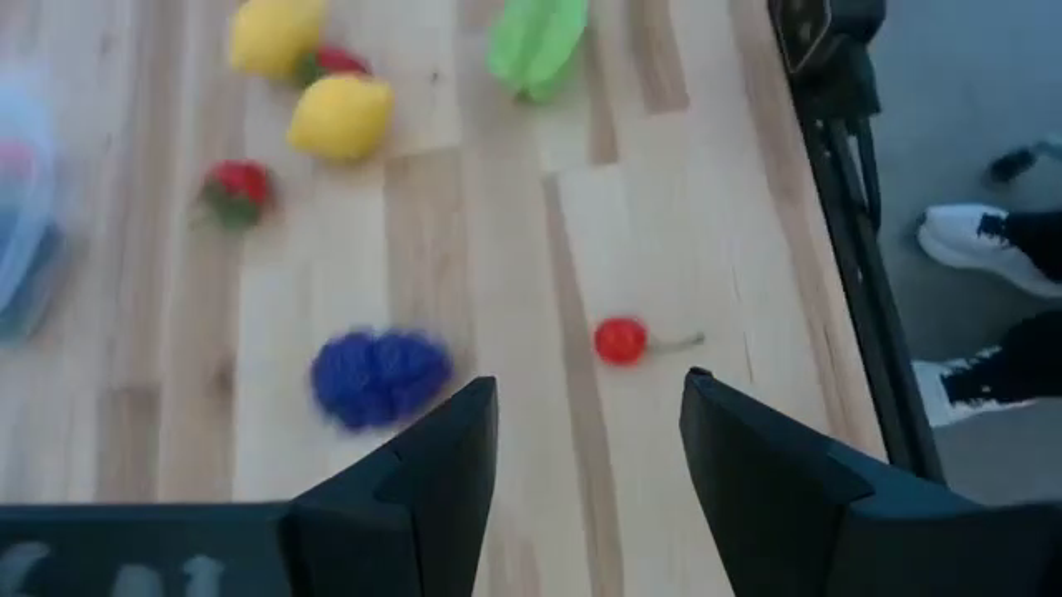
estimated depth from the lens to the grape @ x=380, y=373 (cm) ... 24.0
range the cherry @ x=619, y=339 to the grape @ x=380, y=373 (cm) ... 11.0
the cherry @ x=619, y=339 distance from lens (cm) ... 25.2
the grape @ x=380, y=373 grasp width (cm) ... 4.5
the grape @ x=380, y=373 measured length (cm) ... 6.3
